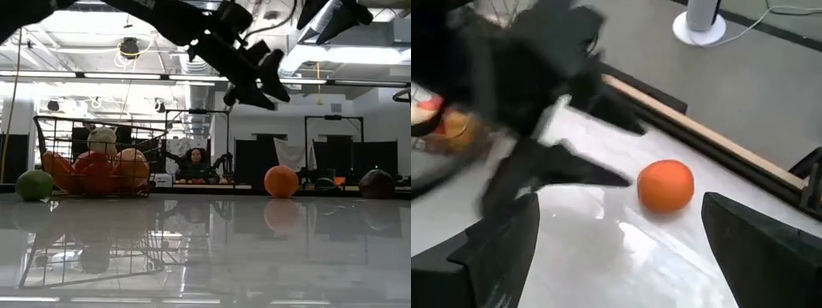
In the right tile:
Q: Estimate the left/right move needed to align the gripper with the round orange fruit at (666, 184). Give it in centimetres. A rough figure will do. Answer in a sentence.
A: Laterally, the round orange fruit at (666, 184) lies away from the gripper tips by 8 centimeters right.
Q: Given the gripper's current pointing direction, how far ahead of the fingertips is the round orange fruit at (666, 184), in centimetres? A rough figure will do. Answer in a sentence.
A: In the pointing direction, the distance still to close between the jaws and the round orange fruit at (666, 184) is 25 centimeters.
